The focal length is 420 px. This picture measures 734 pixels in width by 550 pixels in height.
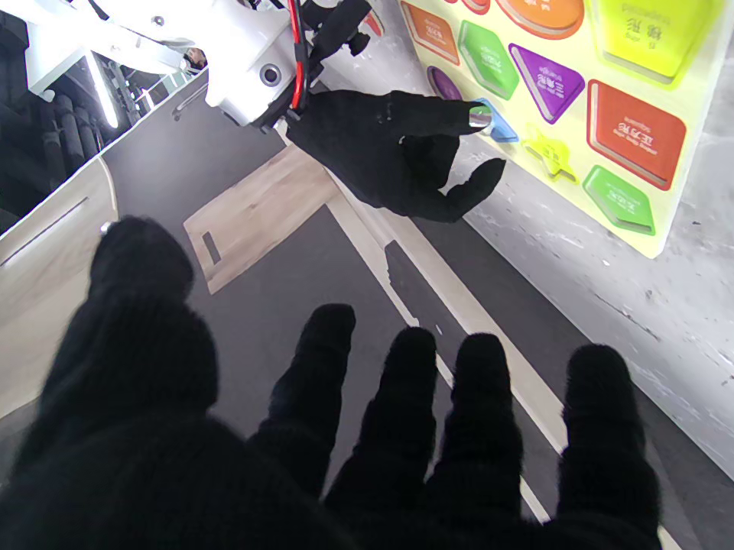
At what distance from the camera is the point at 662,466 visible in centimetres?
44.2

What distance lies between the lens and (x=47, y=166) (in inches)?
116.06

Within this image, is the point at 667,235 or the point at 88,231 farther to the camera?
the point at 88,231

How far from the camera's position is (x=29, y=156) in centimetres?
285.1

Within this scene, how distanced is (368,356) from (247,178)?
466mm

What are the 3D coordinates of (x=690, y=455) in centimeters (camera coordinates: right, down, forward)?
(31.2, 17.6, 43.1)

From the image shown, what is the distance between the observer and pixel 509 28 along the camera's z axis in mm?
221

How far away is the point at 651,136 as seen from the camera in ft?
0.64

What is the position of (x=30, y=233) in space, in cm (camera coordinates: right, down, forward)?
(-90.2, -11.1, 103.5)

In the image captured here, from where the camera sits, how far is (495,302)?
1.860 feet

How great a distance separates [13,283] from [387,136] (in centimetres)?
113.9

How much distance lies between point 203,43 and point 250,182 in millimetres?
611

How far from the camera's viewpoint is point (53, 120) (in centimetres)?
304.5

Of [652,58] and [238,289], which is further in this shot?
[238,289]

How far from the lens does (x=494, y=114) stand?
295 mm

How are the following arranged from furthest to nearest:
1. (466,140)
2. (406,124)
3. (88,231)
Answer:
(88,231)
(466,140)
(406,124)

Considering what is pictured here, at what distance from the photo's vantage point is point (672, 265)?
25.1cm

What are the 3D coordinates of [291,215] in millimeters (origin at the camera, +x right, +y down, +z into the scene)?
(-140, -112, 762)

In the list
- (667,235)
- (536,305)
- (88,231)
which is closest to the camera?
(667,235)

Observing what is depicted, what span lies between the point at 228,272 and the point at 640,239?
650mm

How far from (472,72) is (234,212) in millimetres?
632

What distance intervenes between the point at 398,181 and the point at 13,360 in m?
1.00
